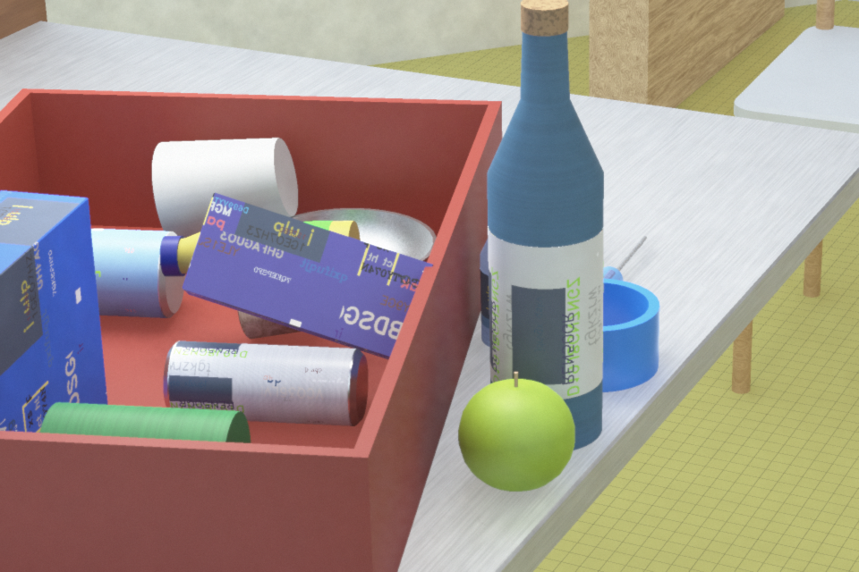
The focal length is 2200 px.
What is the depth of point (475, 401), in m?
1.41
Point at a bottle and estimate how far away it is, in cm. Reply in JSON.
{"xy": [548, 232], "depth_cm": 140.4}
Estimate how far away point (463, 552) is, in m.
1.35
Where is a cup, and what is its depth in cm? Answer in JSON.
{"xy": [222, 173], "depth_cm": 172.0}
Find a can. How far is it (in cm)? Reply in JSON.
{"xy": [268, 382], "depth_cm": 148.3}
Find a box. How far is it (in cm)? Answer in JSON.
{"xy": [302, 276], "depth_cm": 145.4}
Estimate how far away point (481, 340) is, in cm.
163.2
